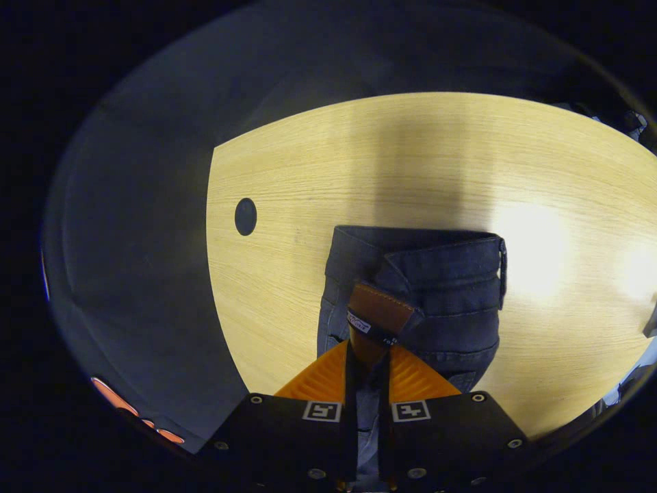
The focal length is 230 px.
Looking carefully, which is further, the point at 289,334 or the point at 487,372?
the point at 289,334

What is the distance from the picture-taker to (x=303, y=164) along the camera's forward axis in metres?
0.218

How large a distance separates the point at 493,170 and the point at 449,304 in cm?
11.9

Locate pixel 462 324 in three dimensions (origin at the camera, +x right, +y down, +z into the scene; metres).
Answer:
(0.080, 0.054, 0.107)

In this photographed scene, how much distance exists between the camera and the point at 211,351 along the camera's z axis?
1.212 feet

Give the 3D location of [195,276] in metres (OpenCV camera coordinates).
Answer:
(-0.246, 0.059, 0.345)

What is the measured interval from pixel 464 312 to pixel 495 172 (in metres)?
0.120

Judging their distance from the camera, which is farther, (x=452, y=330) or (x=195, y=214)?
(x=195, y=214)

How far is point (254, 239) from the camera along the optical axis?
0.274 metres

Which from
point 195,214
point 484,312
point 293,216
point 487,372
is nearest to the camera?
point 484,312

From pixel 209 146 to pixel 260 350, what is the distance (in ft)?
1.355

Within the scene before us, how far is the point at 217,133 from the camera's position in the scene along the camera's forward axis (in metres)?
0.321

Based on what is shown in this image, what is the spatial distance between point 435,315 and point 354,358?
0.057 m

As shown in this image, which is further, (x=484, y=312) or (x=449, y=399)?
(x=484, y=312)

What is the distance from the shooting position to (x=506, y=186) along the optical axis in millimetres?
118

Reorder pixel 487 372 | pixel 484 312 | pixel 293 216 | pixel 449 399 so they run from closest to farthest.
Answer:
pixel 449 399
pixel 484 312
pixel 487 372
pixel 293 216

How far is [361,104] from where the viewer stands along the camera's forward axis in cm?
17.6

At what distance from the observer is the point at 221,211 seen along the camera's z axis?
1.046ft

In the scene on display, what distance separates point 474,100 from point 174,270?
46.8 centimetres

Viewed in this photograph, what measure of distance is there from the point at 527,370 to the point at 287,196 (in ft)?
1.060

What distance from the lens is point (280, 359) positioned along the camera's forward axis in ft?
0.959

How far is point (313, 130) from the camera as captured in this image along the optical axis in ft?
0.682

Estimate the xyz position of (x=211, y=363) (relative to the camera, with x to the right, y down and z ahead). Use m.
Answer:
(-0.268, 0.277, 0.363)
